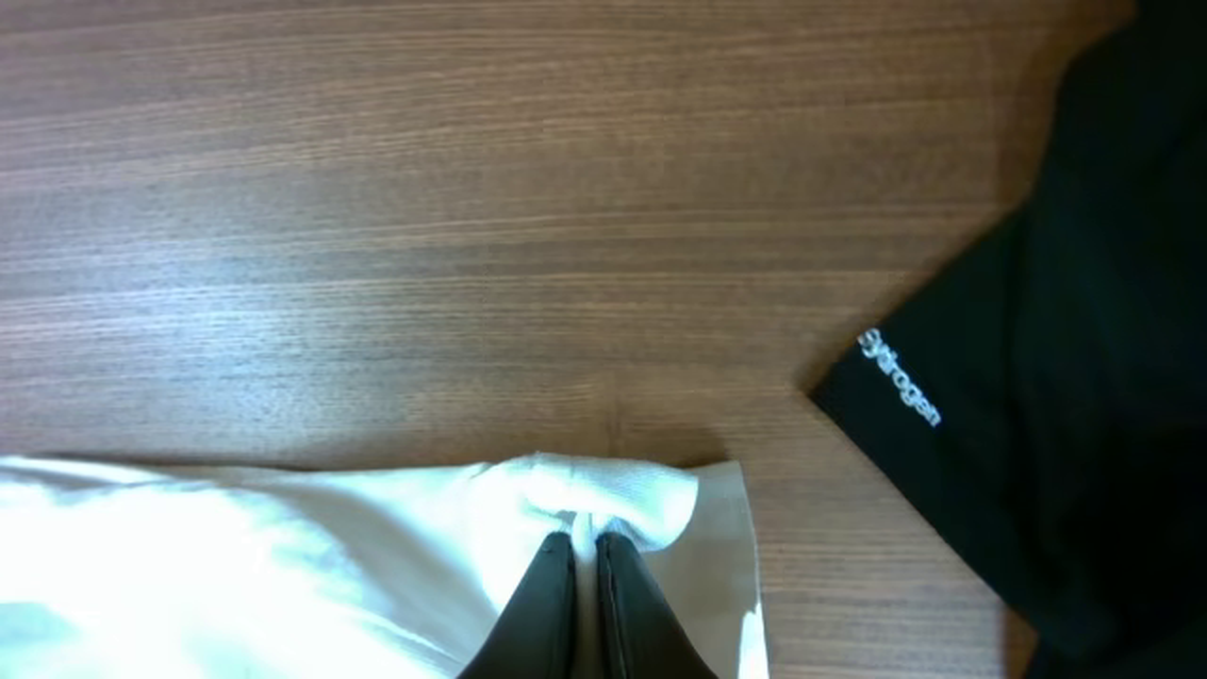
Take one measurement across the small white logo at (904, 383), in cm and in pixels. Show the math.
True size ≈ 4.8 cm
Endpoints: (864, 333), (937, 424)
Size in the image = √((937 − 864)² + (424 − 333)²) = 117 px
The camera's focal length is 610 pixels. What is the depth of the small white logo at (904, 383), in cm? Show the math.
Depth = focal length × true size / size in the image = 610 × 4.8 / 117 = 25.0 cm
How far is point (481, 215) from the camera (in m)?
0.280
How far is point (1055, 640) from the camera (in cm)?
24.2
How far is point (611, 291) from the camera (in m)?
0.274
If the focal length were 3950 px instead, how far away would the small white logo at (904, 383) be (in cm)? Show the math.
Depth = focal length × true size / size in the image = 3950 × 4.8 / 117 = 162.1 cm
